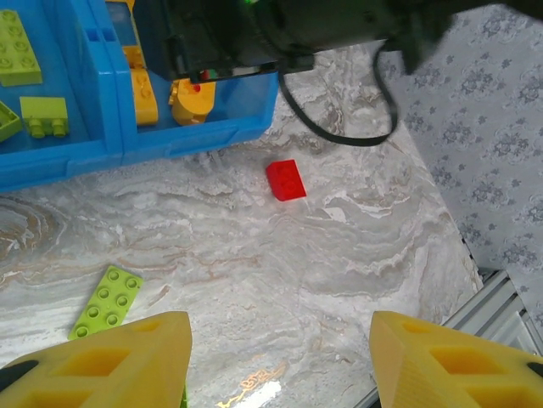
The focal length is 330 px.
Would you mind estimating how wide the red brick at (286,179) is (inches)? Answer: About 1.5 in.
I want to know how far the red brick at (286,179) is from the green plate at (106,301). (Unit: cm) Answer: About 21.9 cm.
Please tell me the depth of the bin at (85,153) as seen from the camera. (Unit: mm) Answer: About 259 mm.
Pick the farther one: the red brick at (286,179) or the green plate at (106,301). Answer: The red brick.
